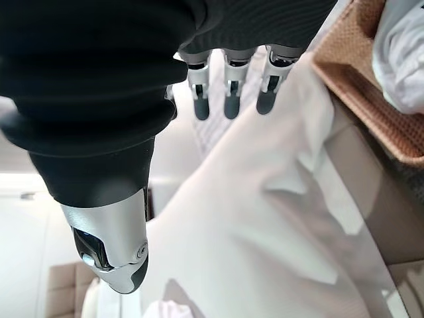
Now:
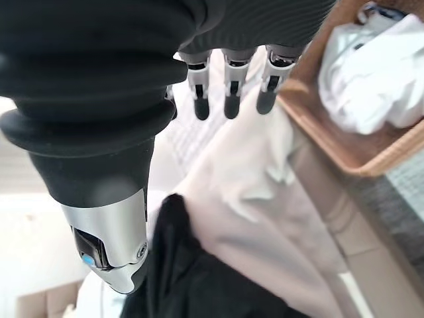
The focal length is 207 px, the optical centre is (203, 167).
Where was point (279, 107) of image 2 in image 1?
[318, 83]
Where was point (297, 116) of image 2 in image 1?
[341, 93]
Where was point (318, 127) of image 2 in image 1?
[367, 107]
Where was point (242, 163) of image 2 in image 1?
[269, 147]
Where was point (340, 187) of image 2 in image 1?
[390, 181]
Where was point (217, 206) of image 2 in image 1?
[236, 194]
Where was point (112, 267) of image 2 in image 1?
on the gripper
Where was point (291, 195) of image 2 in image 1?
[326, 188]
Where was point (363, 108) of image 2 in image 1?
out of view
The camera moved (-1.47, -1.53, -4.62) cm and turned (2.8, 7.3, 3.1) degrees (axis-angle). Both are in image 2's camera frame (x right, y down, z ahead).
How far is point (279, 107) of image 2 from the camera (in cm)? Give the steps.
Same point in image 1: (318, 83)
Lens distortion: small
Without the rotation = (318, 83) rotated by (-2.8, -7.3, -3.1) degrees = (280, 94)
Parallax in y = 94 - 107 = -13 px
Pixels from centre = 94 - 167 = -73 px
Depth = (focal length * move down - pixels from centre * move ahead) / parallax = (207 * (-1.53) - (-73) * (-4.62)) / (-13) = (-316.71 - 337.26) / (-13) = -653.97 / (-13) = 50.3 cm
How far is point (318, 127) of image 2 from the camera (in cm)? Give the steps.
Same point in image 1: (367, 107)
Lens distortion: small
Without the rotation = (367, 107) rotated by (-2.8, -7.3, -3.1) degrees = (323, 115)
Parallax in y = 115 - 127 = -12 px
Pixels from centre = 115 - 167 = -52 px
Depth = (focal length * move down - pixels from centre * move ahead) / parallax = (207 * (-1.53) - (-52) * (-4.62)) / (-12) = (-316.71 - 240.24) / (-12) = -556.95 / (-12) = 46.4 cm
